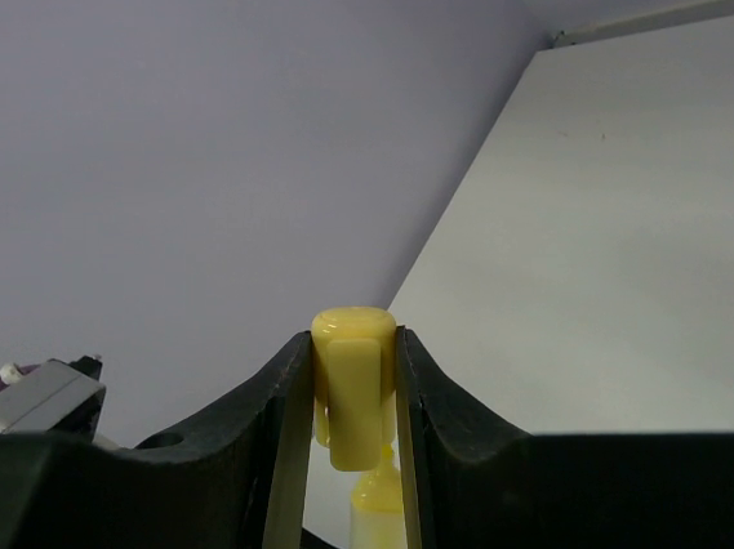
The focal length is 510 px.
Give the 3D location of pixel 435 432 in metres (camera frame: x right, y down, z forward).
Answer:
(0.010, 0.024, 0.076)

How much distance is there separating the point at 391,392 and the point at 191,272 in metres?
0.476

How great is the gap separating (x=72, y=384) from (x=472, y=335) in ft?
1.331

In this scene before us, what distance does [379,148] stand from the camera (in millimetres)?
637

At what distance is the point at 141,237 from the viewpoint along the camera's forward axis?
54.0cm

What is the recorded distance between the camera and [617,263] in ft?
1.434

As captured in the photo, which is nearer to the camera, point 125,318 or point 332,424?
point 332,424

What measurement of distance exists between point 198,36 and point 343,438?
501 mm

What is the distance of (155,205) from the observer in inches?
21.24

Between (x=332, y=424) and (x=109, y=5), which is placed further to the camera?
(x=109, y=5)

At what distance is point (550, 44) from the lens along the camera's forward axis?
70.2cm

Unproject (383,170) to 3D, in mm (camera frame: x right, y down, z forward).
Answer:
(21, -132, 647)

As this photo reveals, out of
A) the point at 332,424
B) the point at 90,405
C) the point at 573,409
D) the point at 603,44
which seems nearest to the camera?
the point at 332,424

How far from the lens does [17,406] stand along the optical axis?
169 mm

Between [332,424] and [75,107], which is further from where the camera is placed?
[75,107]

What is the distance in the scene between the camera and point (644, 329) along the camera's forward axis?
0.390 metres

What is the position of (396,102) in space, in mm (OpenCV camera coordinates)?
(37, -214, 633)

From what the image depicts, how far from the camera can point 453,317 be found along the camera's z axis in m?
0.563

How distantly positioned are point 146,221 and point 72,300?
0.362 feet

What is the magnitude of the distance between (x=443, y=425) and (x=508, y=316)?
44.2 centimetres

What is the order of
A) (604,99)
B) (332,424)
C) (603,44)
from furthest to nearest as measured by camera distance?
(603,44), (604,99), (332,424)

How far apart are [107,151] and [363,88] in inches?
11.44

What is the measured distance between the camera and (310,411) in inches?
4.97
